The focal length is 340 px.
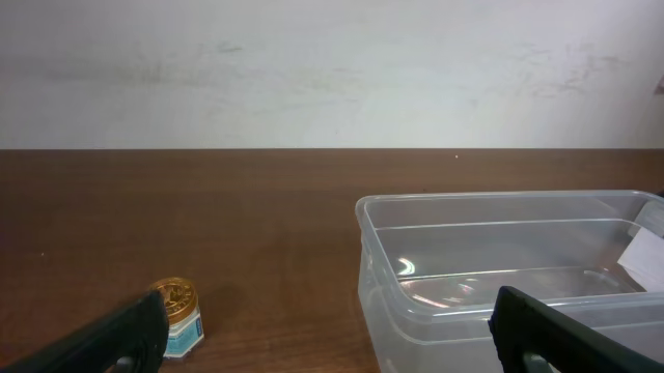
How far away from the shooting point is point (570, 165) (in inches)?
26.27

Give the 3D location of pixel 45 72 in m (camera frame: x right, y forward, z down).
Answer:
(-0.430, 0.498, -0.172)

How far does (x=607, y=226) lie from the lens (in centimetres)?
35.2

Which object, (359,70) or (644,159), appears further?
(644,159)

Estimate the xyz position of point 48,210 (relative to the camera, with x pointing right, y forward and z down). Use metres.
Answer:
(-0.348, 0.407, 0.029)

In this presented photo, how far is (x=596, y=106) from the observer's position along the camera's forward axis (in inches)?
28.07

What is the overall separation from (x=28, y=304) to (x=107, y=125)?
345 mm

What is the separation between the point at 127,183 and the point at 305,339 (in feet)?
1.17

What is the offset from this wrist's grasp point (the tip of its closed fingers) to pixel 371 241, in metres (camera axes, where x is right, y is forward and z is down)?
(0.029, 0.150, 0.006)

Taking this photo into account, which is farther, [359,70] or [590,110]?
[590,110]

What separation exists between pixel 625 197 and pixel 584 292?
10.7cm

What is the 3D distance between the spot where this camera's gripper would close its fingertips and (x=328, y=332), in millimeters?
214

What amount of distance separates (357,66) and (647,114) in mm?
689

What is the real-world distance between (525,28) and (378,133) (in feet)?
1.06

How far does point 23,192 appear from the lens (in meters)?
0.44

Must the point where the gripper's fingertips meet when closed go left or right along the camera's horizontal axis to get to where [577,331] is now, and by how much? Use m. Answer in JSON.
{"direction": "right", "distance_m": 0.050}

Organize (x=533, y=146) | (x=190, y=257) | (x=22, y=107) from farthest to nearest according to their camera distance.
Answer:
(x=533, y=146) → (x=22, y=107) → (x=190, y=257)

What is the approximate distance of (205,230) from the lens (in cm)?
39.8

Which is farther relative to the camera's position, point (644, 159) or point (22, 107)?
point (644, 159)

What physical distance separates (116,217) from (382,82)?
1.508ft

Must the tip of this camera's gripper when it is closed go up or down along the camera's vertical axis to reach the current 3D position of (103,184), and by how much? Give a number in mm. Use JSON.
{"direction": "up", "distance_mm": 37}

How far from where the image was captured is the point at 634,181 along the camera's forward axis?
2.031 feet

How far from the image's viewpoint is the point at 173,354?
0.25m

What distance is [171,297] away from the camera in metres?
0.24

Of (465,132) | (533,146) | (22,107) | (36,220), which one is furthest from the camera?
(533,146)

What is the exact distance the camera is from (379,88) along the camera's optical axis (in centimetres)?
60.7

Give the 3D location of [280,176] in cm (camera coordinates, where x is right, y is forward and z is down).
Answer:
(-8.2, 52.8, -1.6)
